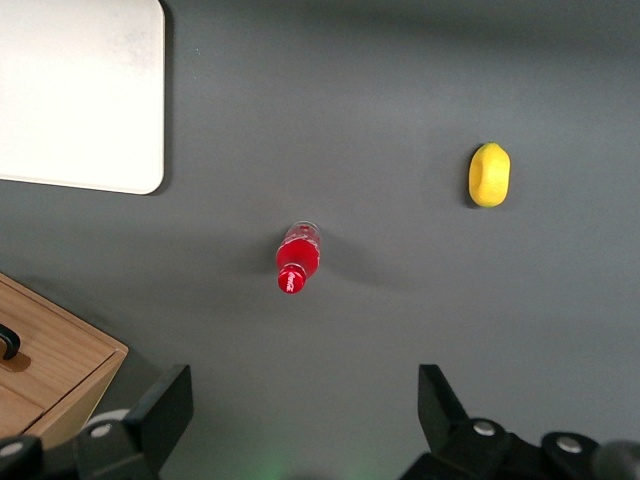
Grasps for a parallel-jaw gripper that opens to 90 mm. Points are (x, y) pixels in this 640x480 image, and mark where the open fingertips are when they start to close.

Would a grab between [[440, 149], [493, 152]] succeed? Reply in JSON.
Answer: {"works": false, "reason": "finger_hits_object"}

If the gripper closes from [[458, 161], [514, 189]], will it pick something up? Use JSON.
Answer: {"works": true}

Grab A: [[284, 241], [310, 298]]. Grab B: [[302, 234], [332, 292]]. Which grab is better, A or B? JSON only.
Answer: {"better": "A", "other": "misses"}

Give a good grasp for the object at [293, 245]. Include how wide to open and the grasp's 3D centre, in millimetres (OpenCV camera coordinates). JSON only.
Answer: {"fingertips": [[271, 284], [320, 265]], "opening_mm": 58, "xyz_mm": [-32, 38, 425]}

